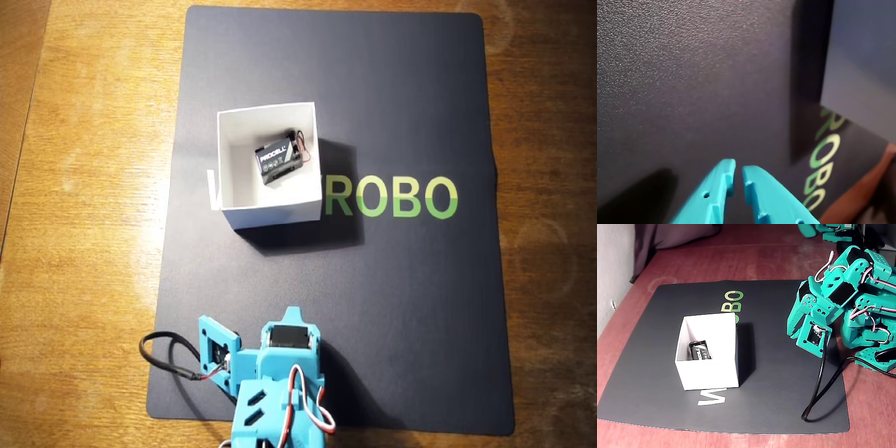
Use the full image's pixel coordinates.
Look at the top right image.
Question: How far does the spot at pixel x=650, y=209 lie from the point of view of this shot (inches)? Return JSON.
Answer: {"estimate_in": 4.8}

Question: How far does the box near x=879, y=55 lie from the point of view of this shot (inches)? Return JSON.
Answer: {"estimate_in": 5.2}

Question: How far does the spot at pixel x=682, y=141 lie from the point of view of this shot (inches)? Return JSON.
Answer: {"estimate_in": 4.6}

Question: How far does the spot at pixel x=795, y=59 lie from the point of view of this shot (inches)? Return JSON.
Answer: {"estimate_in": 5.7}

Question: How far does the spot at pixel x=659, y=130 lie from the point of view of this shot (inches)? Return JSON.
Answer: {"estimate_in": 4.2}

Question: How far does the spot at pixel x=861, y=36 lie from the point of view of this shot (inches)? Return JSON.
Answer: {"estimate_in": 5.4}

